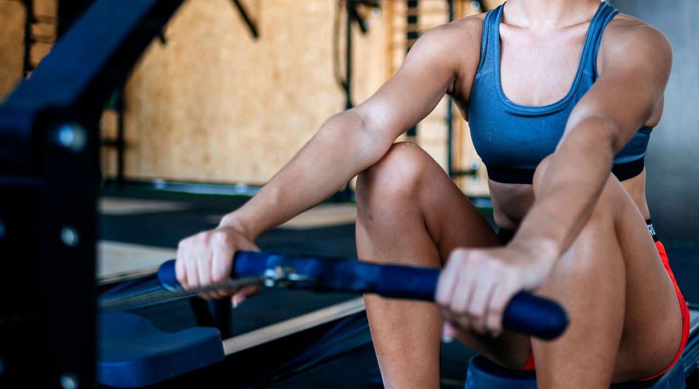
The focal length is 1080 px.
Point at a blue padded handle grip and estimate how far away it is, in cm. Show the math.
Position in the image: (387, 285)
Edges: (161, 265), (566, 316)
Size in the image = √((566 - 161)² + (316 - 265)²) = 408 px
Real size ≈ 46.8 cm
Distance from the camera = focal length · real size / size in the image = 1080 · 46.8 / 408 = 123.9 cm
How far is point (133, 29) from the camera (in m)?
1.217
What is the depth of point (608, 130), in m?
1.584
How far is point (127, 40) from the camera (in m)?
1.213
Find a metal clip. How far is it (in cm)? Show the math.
Position in the image: (282, 277)
Edges: (264, 277), (312, 277)
Size in the image = 312 - 264 = 48 px
Real size ≈ 5.8 cm
Distance from the camera = focal length · real size / size in the image = 1080 · 5.8 / 48 = 130.5 cm
